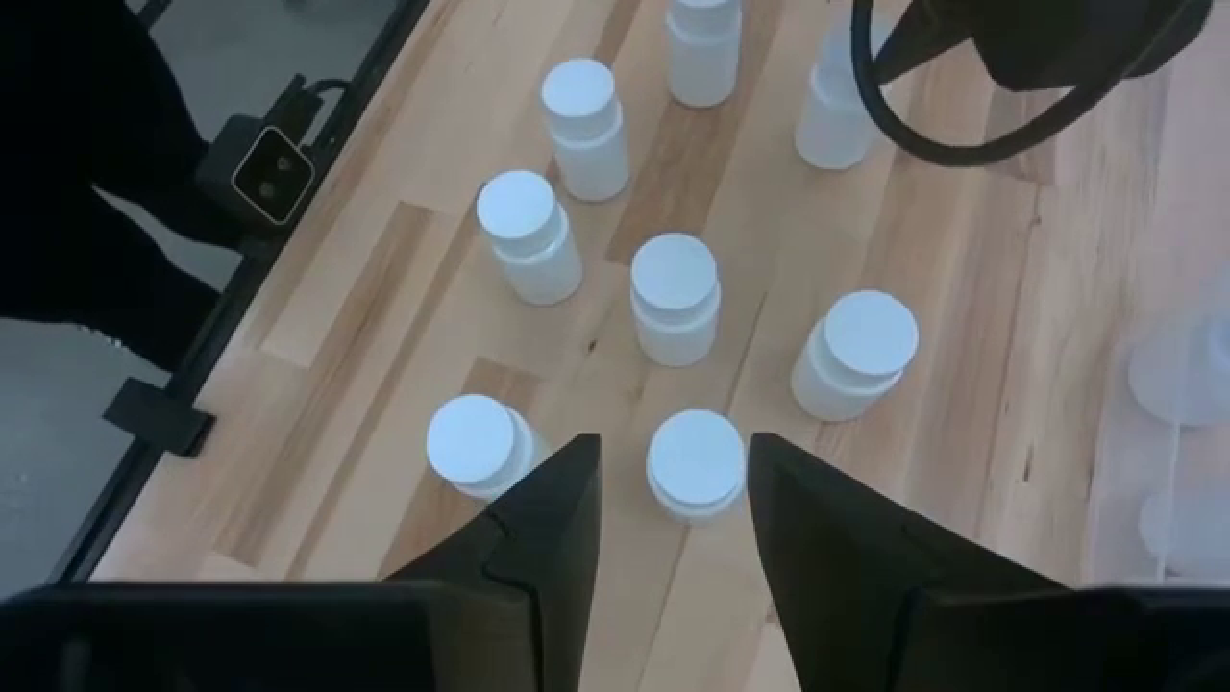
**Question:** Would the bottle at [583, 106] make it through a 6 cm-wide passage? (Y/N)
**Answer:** Y

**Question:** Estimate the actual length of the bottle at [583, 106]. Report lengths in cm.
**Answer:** 7.4 cm

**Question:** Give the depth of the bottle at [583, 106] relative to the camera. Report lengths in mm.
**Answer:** 295 mm

